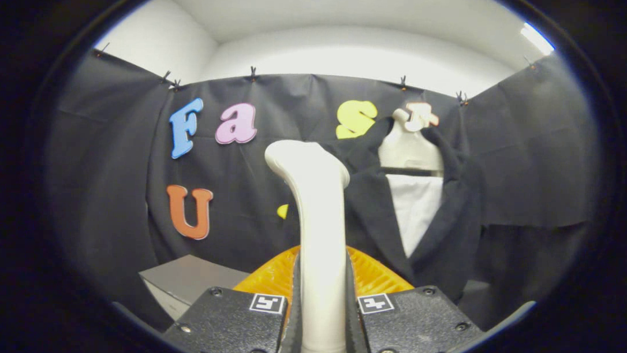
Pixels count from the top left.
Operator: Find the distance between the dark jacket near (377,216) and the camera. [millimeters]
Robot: 260mm.
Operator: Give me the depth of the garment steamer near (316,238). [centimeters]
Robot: 11.1cm.
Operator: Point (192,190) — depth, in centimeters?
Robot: 73.9cm.
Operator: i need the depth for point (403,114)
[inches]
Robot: 12.9in.
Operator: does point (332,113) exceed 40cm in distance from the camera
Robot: Yes.
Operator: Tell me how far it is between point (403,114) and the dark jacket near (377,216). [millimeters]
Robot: 241mm.
